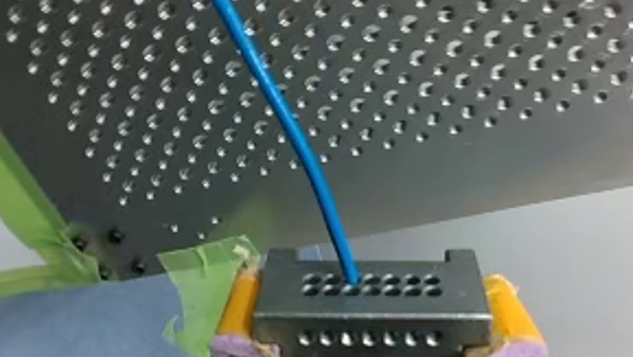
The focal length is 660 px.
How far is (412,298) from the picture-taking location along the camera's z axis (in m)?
0.113

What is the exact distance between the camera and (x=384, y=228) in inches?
16.99

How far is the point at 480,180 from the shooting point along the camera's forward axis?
399 mm

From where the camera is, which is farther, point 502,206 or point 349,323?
point 502,206

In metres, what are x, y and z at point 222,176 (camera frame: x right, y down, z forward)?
(-0.059, -0.001, 0.422)

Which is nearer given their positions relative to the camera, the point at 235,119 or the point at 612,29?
the point at 612,29

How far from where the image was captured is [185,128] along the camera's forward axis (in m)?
0.402

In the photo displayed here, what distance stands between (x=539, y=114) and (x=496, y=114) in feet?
0.080

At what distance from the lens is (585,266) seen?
1.422 feet

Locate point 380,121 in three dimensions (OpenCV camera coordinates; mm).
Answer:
(37, -33, 382)

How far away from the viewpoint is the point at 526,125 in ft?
1.218

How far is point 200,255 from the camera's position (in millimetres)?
467

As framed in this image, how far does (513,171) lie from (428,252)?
8.6cm

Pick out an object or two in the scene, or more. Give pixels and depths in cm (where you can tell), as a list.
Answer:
- dark connector (375,305): 11.2 cm
- blue cable (263,77)
- perforated table (555,47): 34.0 cm

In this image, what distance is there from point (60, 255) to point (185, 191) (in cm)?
12.1

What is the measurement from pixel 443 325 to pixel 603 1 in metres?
0.269

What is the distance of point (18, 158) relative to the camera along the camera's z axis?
1.418ft

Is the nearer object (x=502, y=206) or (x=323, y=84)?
(x=323, y=84)
